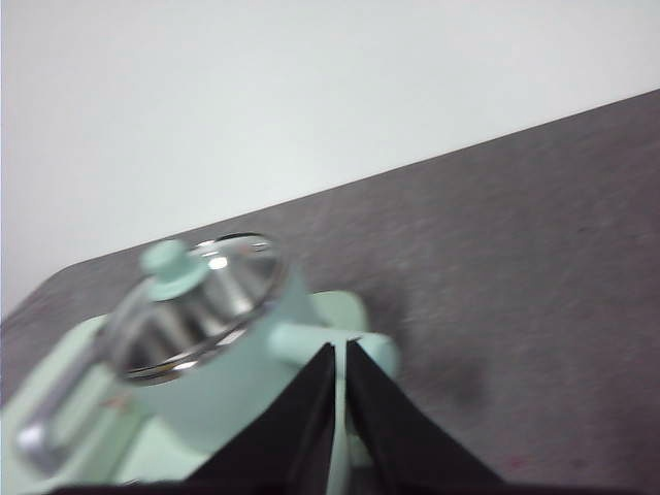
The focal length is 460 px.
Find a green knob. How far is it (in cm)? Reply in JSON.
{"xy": [177, 270], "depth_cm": 33.1}
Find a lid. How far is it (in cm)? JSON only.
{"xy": [196, 303], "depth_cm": 33.5}
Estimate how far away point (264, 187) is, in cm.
83.9
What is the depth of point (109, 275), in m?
0.887
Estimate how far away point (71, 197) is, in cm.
94.0
